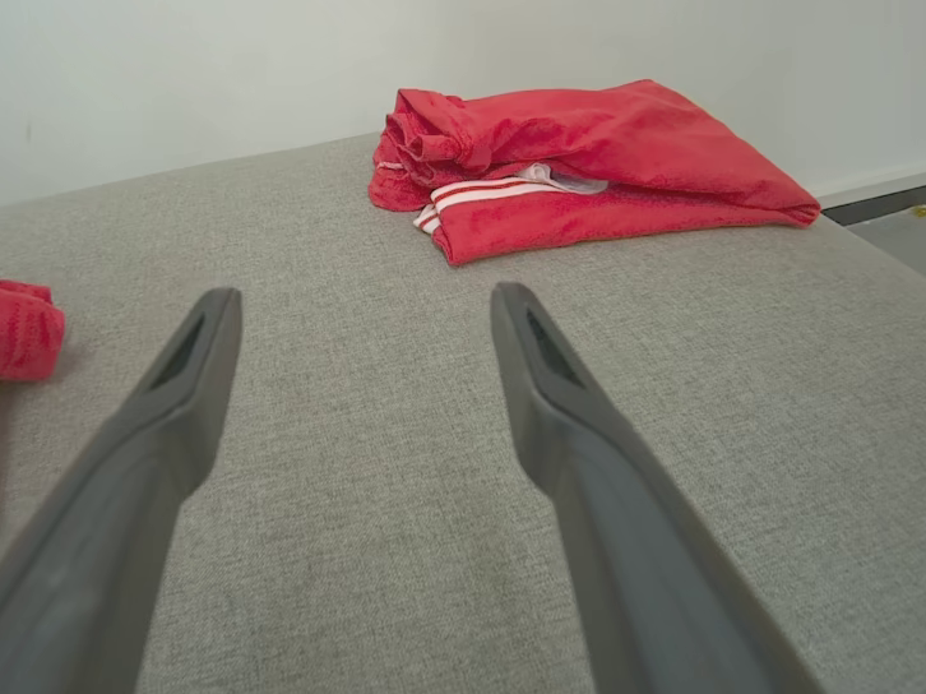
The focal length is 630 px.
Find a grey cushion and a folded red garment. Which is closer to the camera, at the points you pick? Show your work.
Grey cushion: pixel (848, 445), depth ≈ 20.4 cm
Folded red garment: pixel (632, 139), depth ≈ 32.2 cm
Comparison: 20.4 < 32.2
Answer: grey cushion
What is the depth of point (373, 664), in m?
0.165
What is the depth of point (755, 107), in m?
0.736
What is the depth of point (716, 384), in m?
0.230
